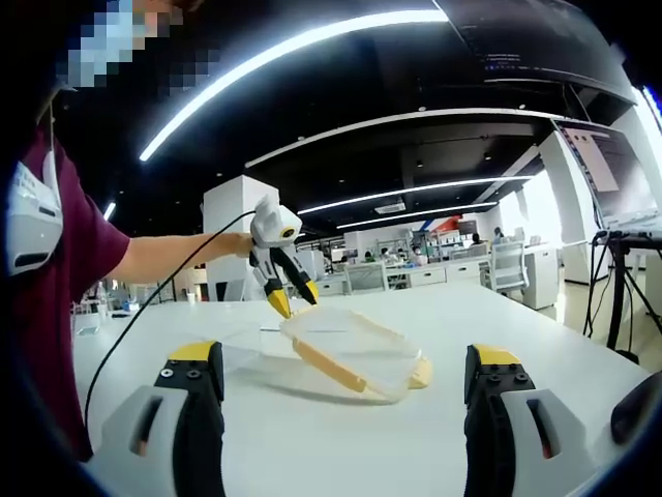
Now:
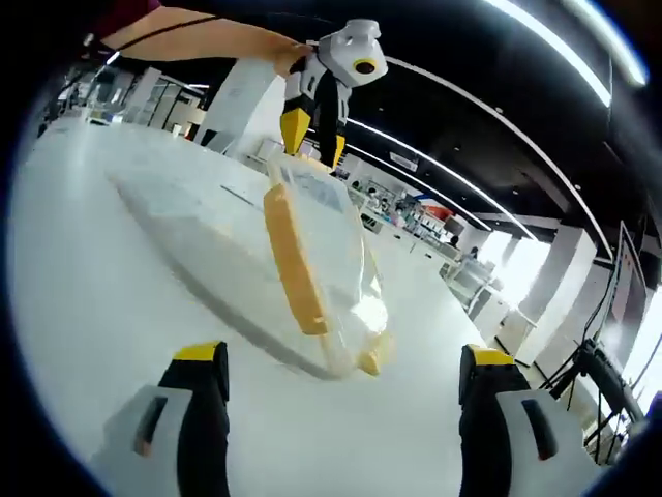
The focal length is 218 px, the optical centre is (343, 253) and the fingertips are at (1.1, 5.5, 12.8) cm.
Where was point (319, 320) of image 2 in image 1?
[359, 380]
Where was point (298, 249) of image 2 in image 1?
[328, 359]
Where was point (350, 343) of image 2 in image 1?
[393, 380]
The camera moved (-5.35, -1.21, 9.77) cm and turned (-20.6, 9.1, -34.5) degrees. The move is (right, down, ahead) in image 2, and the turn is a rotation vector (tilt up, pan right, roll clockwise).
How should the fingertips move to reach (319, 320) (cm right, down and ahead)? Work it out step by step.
Match in image 1: (359, 380)
Lens distortion: too large to triangulate
Depth by eye: about 14.5 cm
Right of the camera: about -1.7 cm
Down from the camera: about 4.6 cm
Offset = (right, down, depth) - fingertips = (-1.7, 4.6, 14.5) - (1.1, 5.5, 12.8) = (-2.8, -0.9, 1.7) cm
Between the fingers? no
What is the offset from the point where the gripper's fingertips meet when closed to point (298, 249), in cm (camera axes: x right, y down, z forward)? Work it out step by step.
Match in image 1: (328, 359)
Lens distortion: too large to triangulate
Depth by eye: about 14.4 cm
Right of the camera = (x - centre x) * depth / focal length = (298 - 343) * 14.4 / 218 = -3.0 cm
Down from the camera = (y - centre y) * depth / focal length = (249 - 253) * 14.4 / 218 = -0.3 cm
Offset = (right, down, depth) - fingertips = (-3.0, -0.3, 14.4) - (1.1, 5.5, 12.8) = (-4.1, -5.8, 1.6) cm
Between the fingers? no
